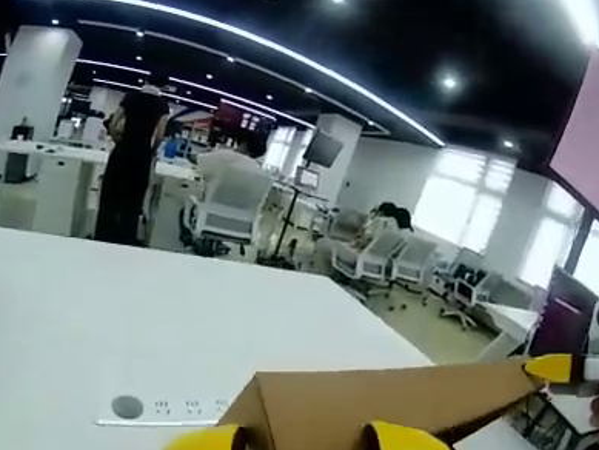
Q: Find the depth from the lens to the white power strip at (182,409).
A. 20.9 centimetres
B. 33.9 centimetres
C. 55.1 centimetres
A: B
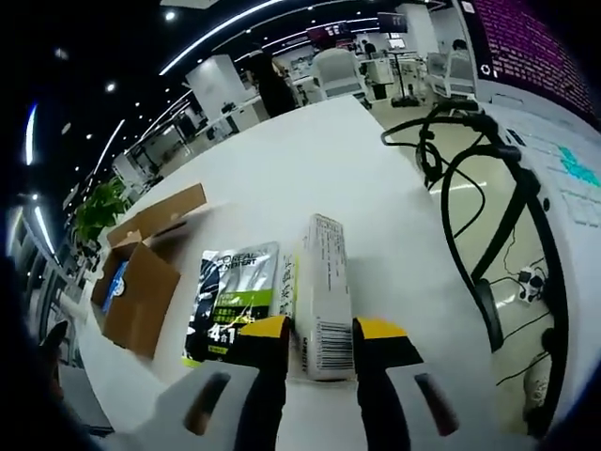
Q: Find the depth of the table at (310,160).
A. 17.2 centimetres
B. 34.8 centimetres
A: B
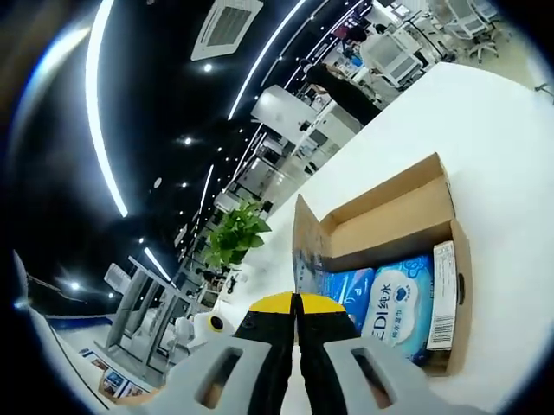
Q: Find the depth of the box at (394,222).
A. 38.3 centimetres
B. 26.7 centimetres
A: B
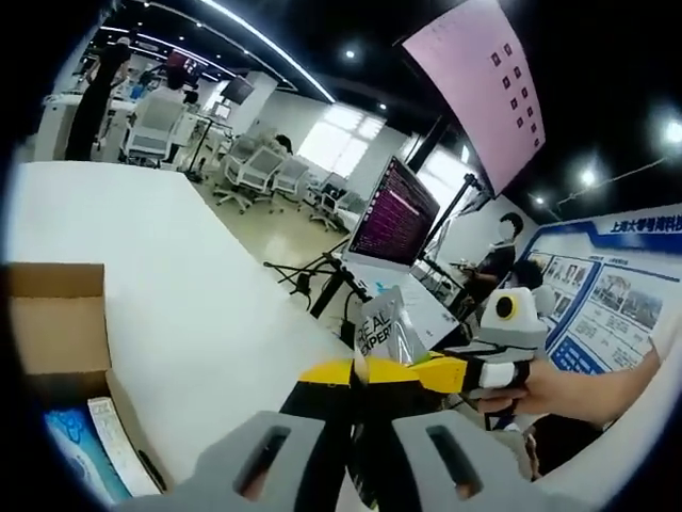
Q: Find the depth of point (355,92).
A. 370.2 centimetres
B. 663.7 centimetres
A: A
